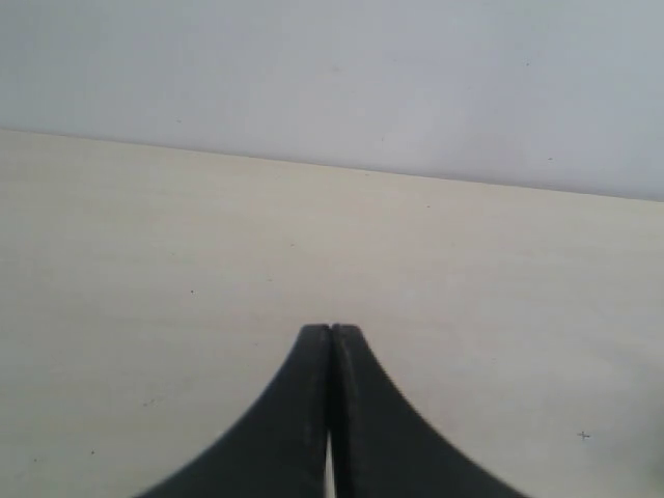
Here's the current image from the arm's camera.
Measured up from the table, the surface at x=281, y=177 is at 0.000 meters.
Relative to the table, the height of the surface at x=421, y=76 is 0.132 meters.
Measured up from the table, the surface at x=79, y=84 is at 0.065 meters.
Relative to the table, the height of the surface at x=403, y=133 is 0.056 meters.
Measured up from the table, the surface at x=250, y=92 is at 0.084 meters.
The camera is 0.311 meters above the table.
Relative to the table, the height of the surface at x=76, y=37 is 0.116 meters.
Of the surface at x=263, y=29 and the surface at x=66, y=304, the surface at x=66, y=304 is lower.
